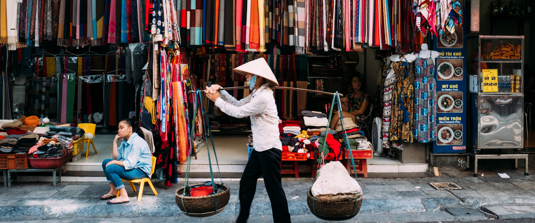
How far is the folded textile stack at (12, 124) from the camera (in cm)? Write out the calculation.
Opposite edges: (1, 127), (22, 122)
True size ≈ 35.2 cm
Size in pixels = √((22 − 1)² + (127 − 122)²) = 22 px
Focal length ≈ 370 px
Distance from the camera = focal length × true size / size in pixels = 370 × 35.2 / 22 = 592.0 cm
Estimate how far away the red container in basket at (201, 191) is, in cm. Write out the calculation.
Opposite edges: (189, 192), (212, 190)
True size ≈ 22.7 cm
Size in pixels = √((212 − 189)² + (192 − 190)²) = 23 px
Distance from the camera = focal length × true size / size in pixels = 370 × 22.7 / 23 = 365.2 cm
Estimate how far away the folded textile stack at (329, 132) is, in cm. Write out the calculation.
Opposite edges: (319, 134), (336, 131)
True size ≈ 25.7 cm
Size in pixels = √((336 − 319)² + (134 − 131)²) = 17 px
Distance from the camera = focal length × true size / size in pixels = 370 × 25.7 / 17 = 559.4 cm
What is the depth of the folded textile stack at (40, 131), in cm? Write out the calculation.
Opposite edges: (34, 129), (49, 130)
True size ≈ 23.5 cm
Size in pixels = √((49 − 34)² + (130 − 129)²) = 15 px
Distance from the camera = focal length × true size / size in pixels = 370 × 23.5 / 15 = 579.7 cm
